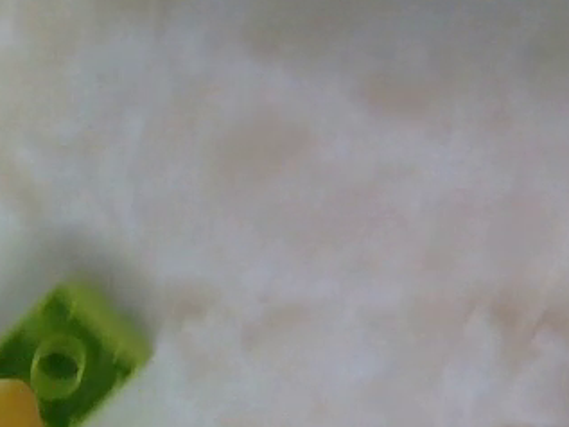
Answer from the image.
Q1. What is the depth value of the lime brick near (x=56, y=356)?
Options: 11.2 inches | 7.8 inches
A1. 7.8 inches

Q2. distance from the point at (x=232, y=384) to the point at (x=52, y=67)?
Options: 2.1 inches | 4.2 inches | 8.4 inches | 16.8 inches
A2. 4.2 inches

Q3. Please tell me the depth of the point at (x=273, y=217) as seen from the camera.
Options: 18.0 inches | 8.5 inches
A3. 8.5 inches

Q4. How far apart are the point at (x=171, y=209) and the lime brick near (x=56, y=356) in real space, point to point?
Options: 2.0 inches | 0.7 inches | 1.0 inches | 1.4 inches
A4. 2.0 inches

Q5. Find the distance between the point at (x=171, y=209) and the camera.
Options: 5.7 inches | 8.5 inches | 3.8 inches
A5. 8.5 inches

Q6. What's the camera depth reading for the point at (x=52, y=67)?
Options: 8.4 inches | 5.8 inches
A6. 8.4 inches

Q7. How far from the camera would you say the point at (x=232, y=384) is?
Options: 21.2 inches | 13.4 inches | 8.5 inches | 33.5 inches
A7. 8.5 inches

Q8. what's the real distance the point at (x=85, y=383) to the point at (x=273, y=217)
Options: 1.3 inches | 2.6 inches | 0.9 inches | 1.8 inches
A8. 2.6 inches

